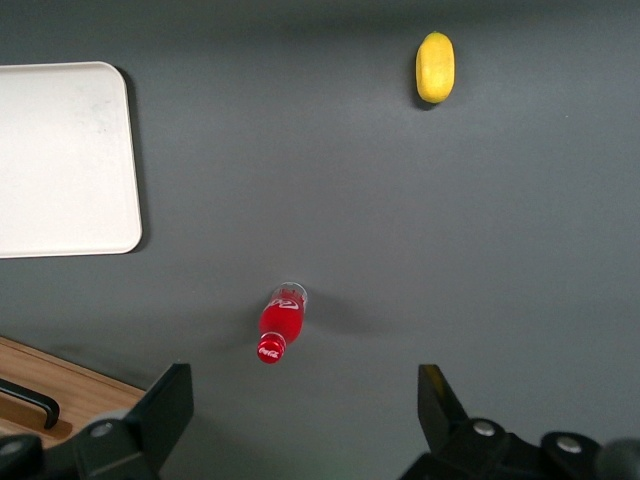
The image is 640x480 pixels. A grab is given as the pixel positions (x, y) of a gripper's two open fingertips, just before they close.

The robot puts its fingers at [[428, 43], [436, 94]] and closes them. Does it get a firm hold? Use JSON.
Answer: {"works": false, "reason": "too_narrow"}

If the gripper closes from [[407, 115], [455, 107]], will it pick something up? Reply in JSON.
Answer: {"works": false, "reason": "misses"}

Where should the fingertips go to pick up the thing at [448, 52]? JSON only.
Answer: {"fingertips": [[407, 69], [457, 68]]}

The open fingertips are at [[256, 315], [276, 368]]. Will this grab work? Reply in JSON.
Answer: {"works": true}

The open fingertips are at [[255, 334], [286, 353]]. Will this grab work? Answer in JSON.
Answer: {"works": true}

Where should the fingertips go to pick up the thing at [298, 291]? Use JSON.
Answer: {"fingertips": [[246, 340], [301, 338]]}

